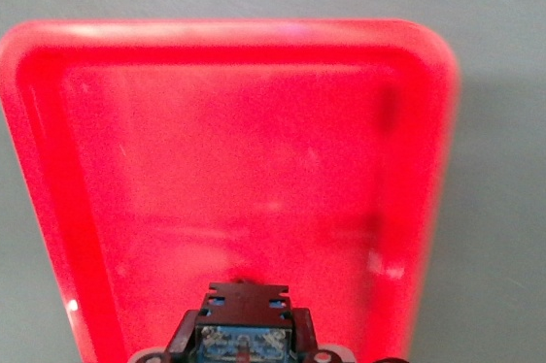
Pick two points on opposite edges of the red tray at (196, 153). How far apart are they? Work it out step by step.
True span ≈ 26.7 cm
Edges: (31, 197), (437, 195)
Span in pixels = √((437 - 31)² + (197 - 195)²) = 406 px
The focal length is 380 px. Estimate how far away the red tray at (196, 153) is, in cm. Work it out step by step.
Distance = focal length × true span / span in pixels = 380 × 26.7 / 406 = 25.0 cm
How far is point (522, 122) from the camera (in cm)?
23.3
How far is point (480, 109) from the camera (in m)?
0.231
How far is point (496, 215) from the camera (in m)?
0.261
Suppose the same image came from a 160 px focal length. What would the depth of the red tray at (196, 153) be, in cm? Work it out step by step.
Distance = focal length × true span / span in pixels = 160 × 26.7 / 406 = 10.5 cm
